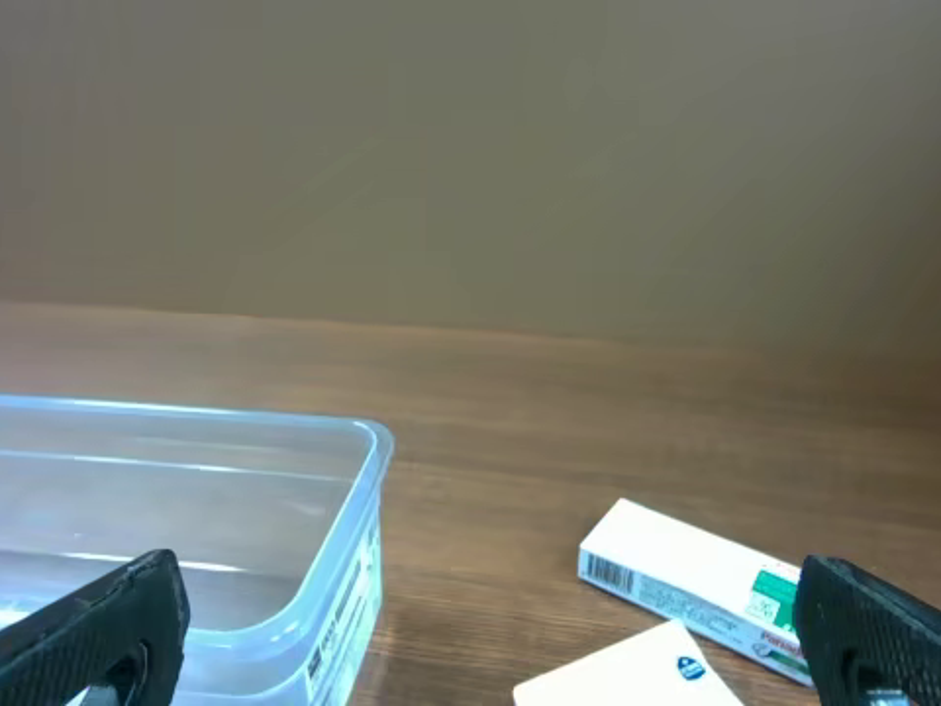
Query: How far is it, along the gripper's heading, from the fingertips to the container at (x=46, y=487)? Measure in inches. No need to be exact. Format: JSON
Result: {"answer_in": 8}
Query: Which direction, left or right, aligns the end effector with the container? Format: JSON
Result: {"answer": "left"}
